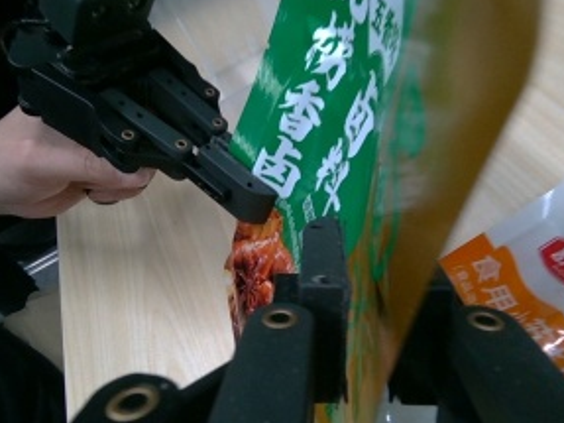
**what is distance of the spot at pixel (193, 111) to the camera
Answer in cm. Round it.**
22

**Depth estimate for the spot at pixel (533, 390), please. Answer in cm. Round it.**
5

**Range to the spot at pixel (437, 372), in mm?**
71

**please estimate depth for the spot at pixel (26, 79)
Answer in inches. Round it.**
8

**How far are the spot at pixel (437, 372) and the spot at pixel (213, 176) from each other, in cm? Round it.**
15

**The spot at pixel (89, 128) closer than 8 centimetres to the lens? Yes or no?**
no

